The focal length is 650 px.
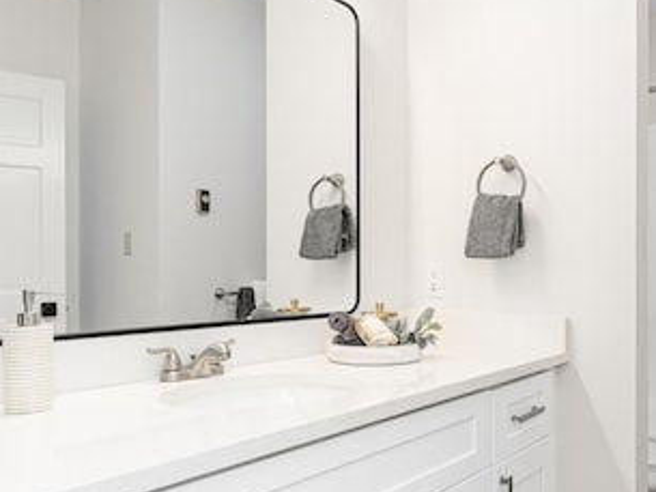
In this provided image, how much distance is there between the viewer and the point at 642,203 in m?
1.71

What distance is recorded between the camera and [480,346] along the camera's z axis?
6.42 ft

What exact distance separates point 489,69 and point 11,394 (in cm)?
155

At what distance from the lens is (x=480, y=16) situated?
205 centimetres

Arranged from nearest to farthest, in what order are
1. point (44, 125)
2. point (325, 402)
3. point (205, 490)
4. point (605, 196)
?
point (205, 490), point (325, 402), point (44, 125), point (605, 196)

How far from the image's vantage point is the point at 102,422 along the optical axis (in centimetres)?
112

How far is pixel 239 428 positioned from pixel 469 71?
147 centimetres

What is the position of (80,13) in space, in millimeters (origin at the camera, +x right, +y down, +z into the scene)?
(-504, -482, 1464)

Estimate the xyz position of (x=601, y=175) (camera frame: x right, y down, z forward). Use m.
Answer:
(0.77, -0.20, 1.75)

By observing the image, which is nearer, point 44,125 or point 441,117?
point 44,125

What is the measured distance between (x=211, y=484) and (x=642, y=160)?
4.63 feet

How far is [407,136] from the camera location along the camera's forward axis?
221 centimetres

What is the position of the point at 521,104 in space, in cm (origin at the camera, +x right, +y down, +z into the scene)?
(59, -43, 193)

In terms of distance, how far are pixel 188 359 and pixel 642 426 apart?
1.23m

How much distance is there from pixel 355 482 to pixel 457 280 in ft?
3.38

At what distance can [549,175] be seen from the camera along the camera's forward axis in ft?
6.09

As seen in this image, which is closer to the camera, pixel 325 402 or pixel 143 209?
pixel 325 402

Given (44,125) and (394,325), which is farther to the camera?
(394,325)

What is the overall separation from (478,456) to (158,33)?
4.03 ft

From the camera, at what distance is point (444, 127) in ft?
6.94

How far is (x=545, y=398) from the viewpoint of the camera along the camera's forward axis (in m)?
1.73

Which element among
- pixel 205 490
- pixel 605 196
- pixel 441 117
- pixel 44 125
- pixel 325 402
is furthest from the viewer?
pixel 441 117

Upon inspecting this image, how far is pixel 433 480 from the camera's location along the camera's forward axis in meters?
1.30
